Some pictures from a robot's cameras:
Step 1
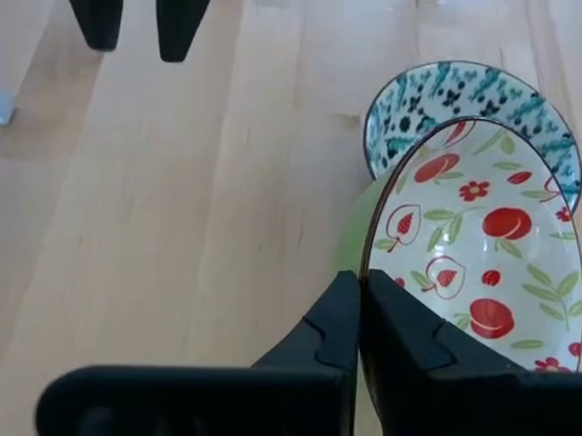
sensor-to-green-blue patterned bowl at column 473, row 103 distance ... 248 millimeters.
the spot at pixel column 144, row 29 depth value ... 307 millimeters.
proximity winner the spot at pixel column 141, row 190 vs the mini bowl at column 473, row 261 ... The mini bowl at column 473, row 261.
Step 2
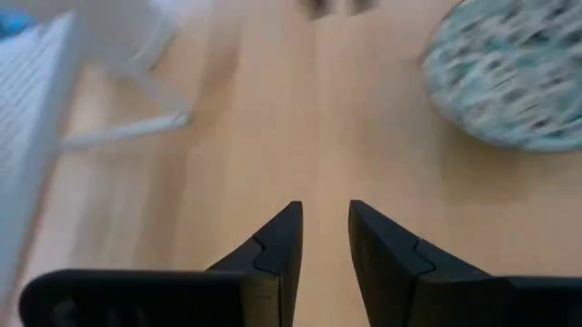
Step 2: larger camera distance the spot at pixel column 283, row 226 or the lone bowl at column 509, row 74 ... The lone bowl at column 509, row 74.
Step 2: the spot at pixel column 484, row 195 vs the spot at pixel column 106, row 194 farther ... The spot at pixel column 106, row 194.
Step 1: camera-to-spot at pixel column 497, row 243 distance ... 141 millimeters.
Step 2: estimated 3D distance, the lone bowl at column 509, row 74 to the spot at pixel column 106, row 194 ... 394 millimeters.
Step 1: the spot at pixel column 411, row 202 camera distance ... 129 millimeters.
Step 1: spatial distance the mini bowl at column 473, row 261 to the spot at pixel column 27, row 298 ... 227 millimeters.
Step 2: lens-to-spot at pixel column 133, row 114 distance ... 362 millimeters.
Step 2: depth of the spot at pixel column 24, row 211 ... 158 millimeters.
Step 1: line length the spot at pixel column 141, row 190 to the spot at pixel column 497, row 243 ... 204 millimeters.
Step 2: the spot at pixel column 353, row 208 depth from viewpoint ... 101 millimeters.
